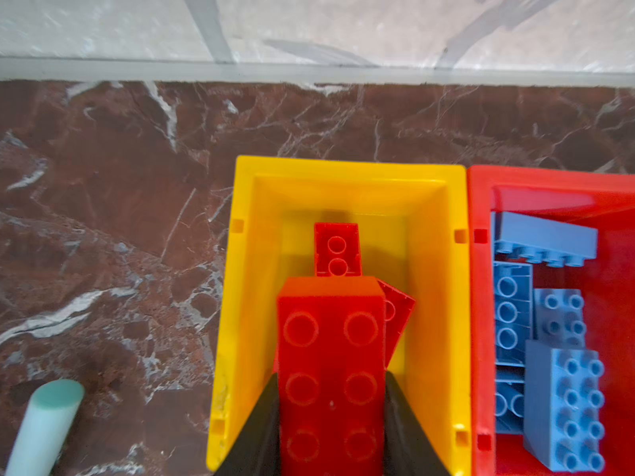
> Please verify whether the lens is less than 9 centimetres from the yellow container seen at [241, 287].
Nope.
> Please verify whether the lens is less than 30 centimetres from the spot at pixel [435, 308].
Yep.
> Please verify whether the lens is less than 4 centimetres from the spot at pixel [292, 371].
Nope.
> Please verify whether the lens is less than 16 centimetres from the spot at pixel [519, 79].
Nope.
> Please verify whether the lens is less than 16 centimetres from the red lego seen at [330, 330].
Yep.
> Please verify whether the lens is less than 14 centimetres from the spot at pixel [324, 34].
Nope.
